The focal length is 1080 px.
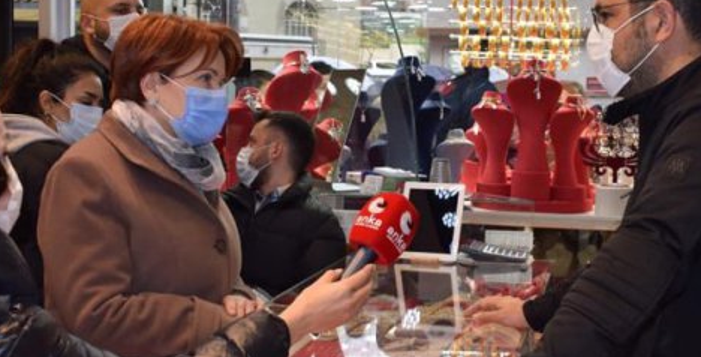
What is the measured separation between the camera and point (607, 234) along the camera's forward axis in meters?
4.81

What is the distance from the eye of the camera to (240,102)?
4.60 m

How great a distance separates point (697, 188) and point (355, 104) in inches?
130

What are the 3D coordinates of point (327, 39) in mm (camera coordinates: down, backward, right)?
(-638, -4974, -107)

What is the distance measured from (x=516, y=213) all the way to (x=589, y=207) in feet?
1.35

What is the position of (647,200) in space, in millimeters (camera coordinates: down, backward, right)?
(36, -1803, 499)

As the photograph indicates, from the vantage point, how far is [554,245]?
191 inches

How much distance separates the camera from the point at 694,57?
2.09m

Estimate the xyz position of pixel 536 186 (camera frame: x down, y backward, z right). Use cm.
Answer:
(4, -478, 83)

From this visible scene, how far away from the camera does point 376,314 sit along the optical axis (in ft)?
8.76

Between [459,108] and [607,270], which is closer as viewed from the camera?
[607,270]

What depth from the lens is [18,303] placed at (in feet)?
4.49

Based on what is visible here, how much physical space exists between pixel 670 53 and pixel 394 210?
0.68 metres

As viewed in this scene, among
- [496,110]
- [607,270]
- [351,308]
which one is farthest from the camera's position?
[496,110]

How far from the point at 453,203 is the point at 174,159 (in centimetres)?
165

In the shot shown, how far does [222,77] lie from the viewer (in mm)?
2543

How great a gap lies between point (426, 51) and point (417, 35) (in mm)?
433

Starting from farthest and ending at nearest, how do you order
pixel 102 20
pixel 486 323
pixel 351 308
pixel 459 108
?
pixel 459 108 → pixel 102 20 → pixel 486 323 → pixel 351 308

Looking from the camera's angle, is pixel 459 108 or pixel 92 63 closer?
pixel 92 63

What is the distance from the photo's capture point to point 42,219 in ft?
7.31

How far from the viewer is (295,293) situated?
2.79 metres

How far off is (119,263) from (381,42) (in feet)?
10.3

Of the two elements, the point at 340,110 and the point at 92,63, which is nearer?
the point at 92,63
